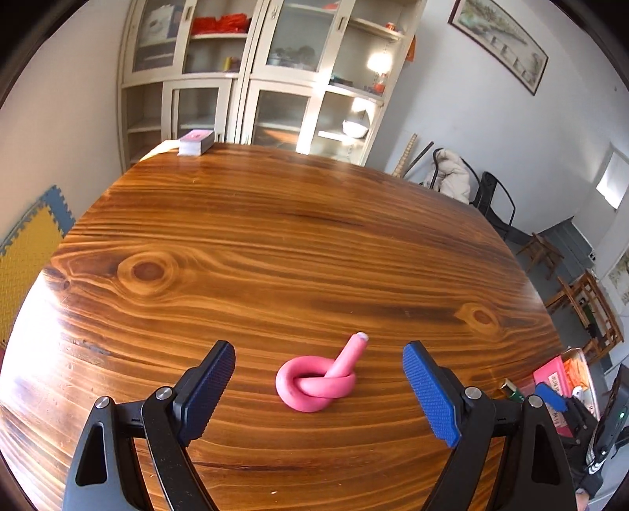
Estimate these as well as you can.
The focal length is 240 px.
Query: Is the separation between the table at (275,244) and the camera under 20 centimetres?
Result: nope
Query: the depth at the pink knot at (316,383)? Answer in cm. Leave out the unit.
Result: 17.1
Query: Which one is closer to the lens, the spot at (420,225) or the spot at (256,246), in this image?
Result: spot at (256,246)
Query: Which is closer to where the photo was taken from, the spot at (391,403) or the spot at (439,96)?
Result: spot at (391,403)
